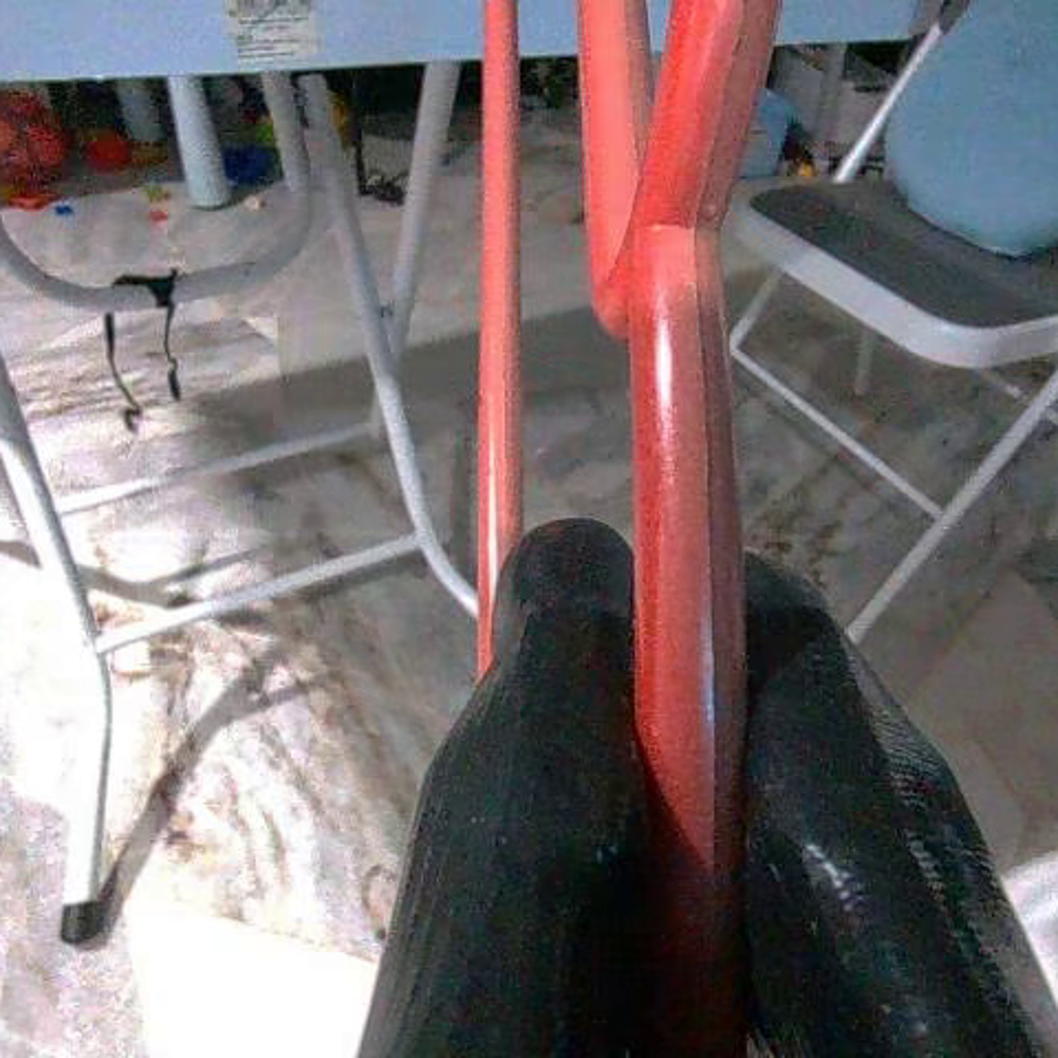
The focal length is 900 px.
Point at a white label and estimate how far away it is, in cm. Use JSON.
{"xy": [270, 31], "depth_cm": 32.5}
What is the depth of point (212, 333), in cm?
139.9
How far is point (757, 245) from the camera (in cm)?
99.5
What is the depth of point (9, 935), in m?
0.740
